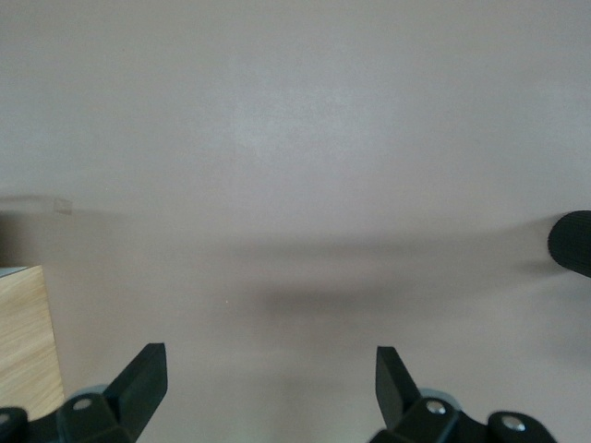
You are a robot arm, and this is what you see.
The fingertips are 39.8 centimetres off the work surface.
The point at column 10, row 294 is 6.5 centimetres above the work surface.
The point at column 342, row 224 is 0.0 centimetres above the work surface.
